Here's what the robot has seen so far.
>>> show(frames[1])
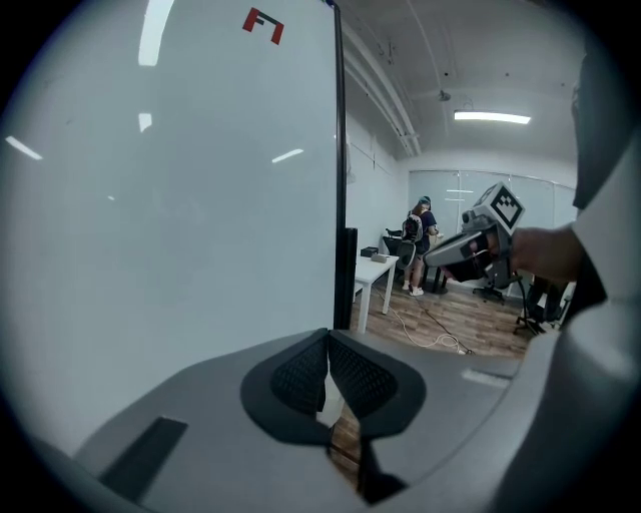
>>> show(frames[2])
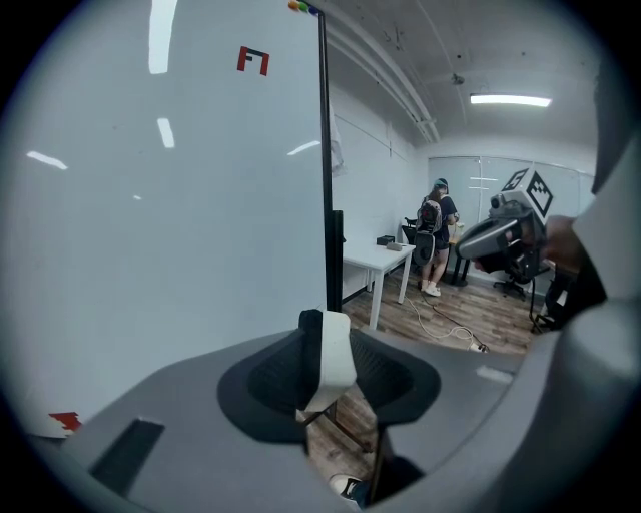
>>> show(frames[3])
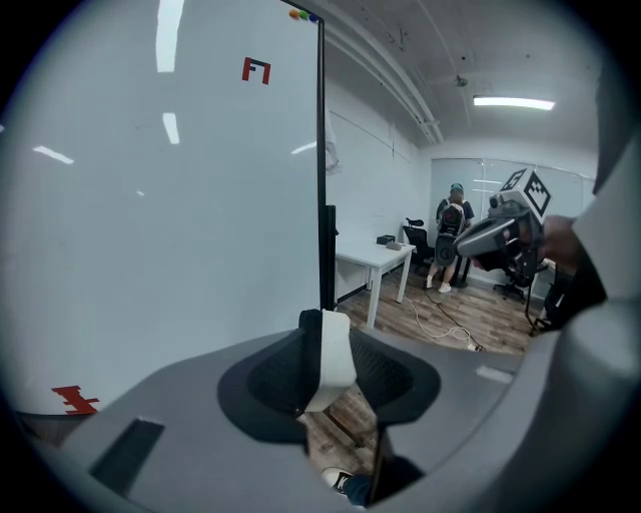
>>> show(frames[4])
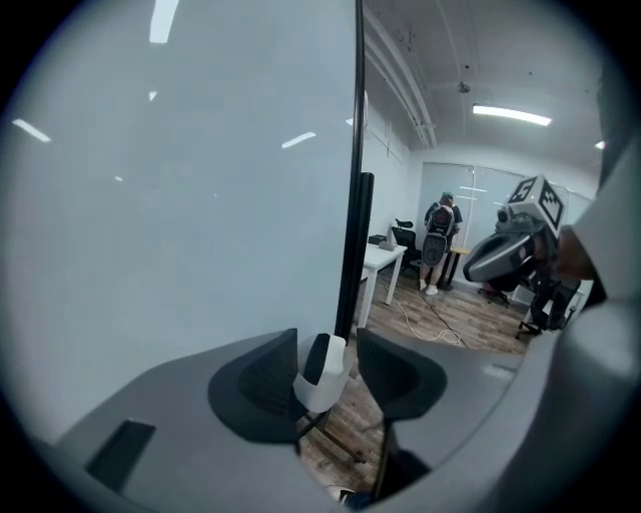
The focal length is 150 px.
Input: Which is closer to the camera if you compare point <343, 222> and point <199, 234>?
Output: point <199, 234>
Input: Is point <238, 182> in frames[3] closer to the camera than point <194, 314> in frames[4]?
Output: no
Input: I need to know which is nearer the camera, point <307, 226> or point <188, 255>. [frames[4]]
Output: point <188, 255>
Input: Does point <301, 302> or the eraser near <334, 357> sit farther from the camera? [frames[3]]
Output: point <301, 302>
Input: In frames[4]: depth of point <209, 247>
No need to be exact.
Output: approximately 0.08 m
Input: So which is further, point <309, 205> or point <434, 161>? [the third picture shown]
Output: point <434, 161>
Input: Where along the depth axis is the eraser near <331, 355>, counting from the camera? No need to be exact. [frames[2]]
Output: approximately 0.09 m
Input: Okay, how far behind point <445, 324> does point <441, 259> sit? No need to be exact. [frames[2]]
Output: approximately 0.61 m
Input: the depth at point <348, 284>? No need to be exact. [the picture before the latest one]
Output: approximately 1.94 m
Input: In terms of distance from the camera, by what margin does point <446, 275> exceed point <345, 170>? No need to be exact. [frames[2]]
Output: approximately 2.10 m
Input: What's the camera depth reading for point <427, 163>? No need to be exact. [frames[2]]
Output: approximately 2.64 m
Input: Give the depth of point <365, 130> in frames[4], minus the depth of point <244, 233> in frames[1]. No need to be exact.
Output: 1.41 m
